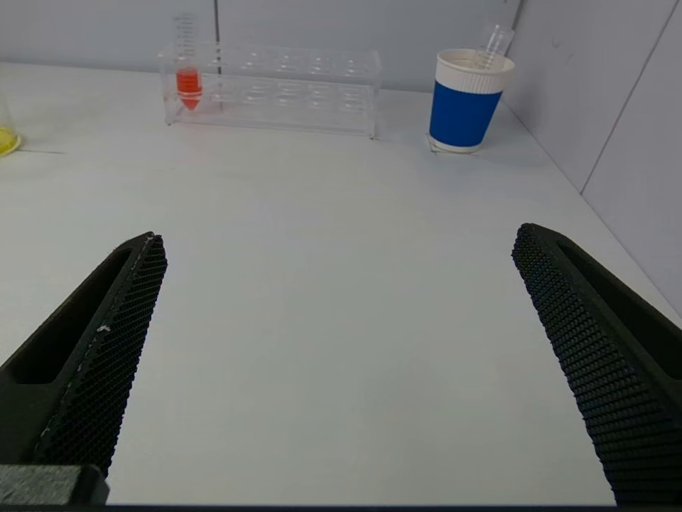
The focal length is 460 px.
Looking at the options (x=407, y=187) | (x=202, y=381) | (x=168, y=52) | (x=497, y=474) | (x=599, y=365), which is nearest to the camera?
(x=599, y=365)

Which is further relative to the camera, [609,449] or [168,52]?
[168,52]

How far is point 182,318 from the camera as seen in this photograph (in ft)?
0.926

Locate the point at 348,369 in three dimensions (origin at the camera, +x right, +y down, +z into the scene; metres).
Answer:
(0.004, 0.065, 0.266)

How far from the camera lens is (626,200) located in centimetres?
40.4

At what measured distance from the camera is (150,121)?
0.509m

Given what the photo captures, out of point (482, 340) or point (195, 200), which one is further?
point (195, 200)

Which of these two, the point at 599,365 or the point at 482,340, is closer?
the point at 599,365

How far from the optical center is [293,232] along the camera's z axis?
1.209 feet

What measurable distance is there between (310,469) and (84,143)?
406 mm

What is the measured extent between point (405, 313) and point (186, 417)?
0.151 metres

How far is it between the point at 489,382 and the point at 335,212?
190 millimetres

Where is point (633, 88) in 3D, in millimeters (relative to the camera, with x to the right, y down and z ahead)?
(242, -139, 404)

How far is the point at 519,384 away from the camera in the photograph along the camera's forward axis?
272mm

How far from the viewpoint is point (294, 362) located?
26.6 cm

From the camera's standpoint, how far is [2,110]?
414mm

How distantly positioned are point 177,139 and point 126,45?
262 millimetres

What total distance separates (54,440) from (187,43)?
0.673 m

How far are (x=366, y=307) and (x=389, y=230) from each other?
3.77 inches

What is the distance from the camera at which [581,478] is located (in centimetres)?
23.0

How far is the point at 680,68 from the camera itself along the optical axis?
356mm

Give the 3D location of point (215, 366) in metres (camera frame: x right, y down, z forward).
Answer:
(-0.071, 0.063, 0.257)

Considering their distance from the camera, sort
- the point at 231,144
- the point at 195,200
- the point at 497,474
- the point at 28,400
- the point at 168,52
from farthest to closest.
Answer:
1. the point at 168,52
2. the point at 231,144
3. the point at 195,200
4. the point at 497,474
5. the point at 28,400
